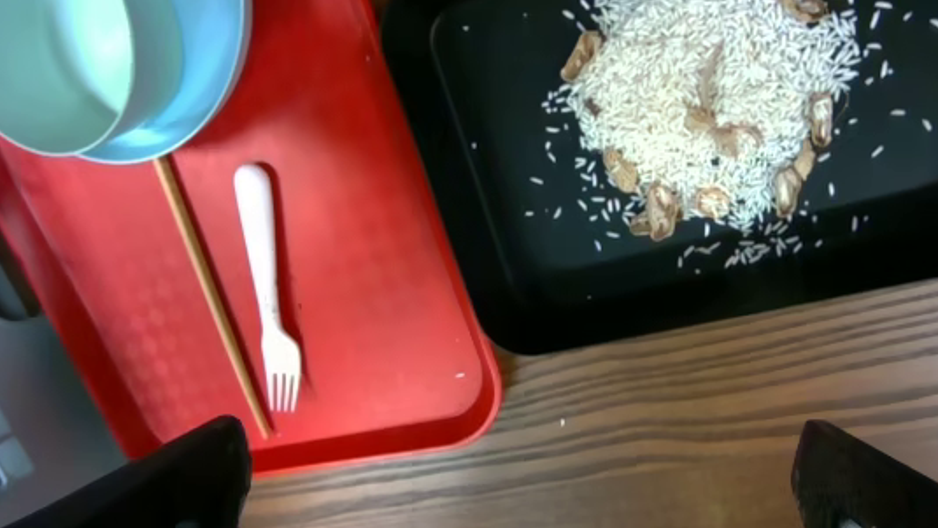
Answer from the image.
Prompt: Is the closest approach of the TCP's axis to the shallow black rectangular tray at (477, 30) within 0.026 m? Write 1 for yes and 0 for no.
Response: 0

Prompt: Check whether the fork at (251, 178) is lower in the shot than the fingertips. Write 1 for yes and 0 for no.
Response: 0.

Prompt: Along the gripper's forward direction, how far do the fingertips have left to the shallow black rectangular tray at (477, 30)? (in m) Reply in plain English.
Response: The approach-axis offset between the TCP and the shallow black rectangular tray at (477, 30) is 0.228 m.

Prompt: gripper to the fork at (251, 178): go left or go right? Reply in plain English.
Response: Aligning the TCP with the fork at (251, 178) requires a shift to the left.

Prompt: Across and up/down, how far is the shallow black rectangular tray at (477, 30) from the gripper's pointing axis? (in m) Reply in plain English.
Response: In the gripper frame, pointing the fingers straight at the shallow black rectangular tray at (477, 30) calls for a shift of 0.023 m to the left and 0.047 m up.

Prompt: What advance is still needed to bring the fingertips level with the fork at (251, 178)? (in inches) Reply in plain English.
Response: In the pointing direction, the distance still to close between the jaws and the fork at (251, 178) is 9.3 in.

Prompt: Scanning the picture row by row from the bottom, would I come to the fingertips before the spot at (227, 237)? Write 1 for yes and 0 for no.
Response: 1.

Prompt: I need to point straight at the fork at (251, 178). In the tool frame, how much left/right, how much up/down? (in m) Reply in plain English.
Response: The alignment correction needed for the fork at (251, 178) in the tool frame is 0.156 m to the left and 0.033 m down.

